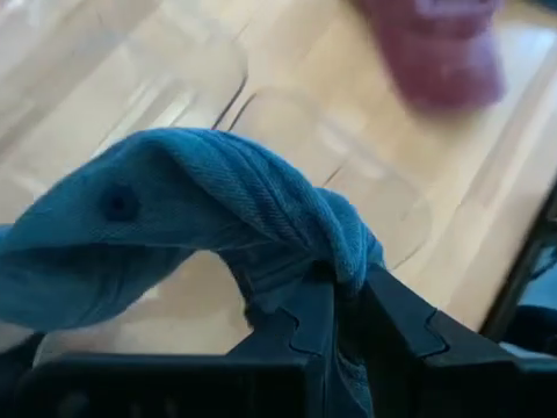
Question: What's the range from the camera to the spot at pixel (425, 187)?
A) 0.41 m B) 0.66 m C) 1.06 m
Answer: A) 0.41 m

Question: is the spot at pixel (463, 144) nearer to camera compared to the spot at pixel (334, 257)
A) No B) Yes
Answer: A) No

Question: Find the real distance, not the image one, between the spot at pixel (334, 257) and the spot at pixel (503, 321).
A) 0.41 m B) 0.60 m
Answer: A) 0.41 m

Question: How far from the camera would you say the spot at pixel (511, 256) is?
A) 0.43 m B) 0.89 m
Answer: A) 0.43 m

